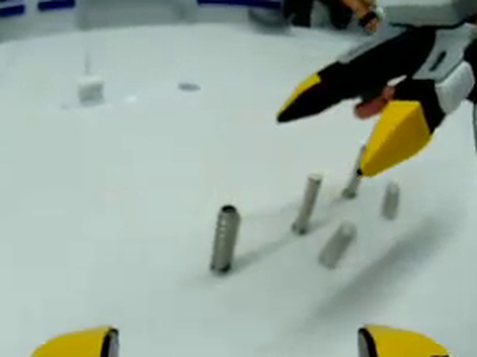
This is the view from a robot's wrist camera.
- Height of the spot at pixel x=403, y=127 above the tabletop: 14.3 cm
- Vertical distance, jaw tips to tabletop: 8.7 cm
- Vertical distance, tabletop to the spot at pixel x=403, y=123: 14.5 cm
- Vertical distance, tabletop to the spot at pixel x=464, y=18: 20.7 cm
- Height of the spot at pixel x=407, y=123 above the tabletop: 14.5 cm
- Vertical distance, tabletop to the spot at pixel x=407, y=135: 14.0 cm
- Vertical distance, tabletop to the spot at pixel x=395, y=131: 14.1 cm
